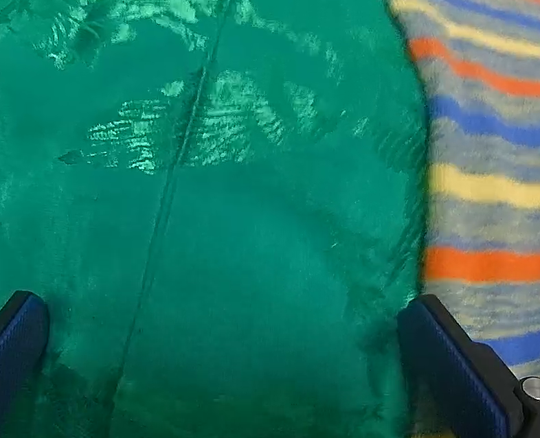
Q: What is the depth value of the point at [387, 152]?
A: 12.6 centimetres
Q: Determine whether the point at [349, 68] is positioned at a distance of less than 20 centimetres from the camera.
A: yep
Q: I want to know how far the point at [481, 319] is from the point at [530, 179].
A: 5.8 centimetres
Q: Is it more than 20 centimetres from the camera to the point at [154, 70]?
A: nope
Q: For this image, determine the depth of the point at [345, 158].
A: 12.3 centimetres
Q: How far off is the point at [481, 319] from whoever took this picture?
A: 11.1 centimetres
